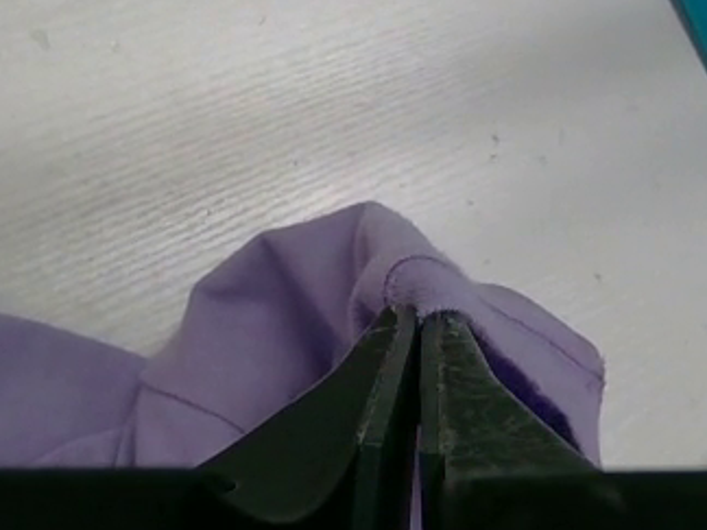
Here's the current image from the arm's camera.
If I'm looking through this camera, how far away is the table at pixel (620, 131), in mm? 300 millimetres
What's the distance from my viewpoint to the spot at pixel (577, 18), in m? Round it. 0.31 metres
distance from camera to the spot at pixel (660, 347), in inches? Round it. 11 inches
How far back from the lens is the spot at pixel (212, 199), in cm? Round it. 26 centimetres
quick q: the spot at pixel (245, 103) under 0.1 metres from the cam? no
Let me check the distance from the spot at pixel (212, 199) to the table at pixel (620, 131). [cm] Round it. 15 centimetres
